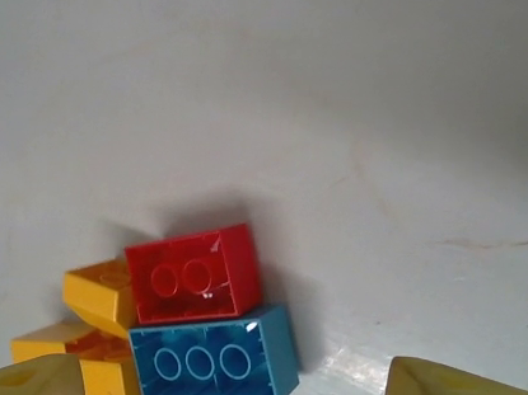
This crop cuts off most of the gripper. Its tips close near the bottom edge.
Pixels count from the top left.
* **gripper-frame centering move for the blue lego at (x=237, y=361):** right 1 mm; down 63 mm
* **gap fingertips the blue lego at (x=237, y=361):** 93 mm
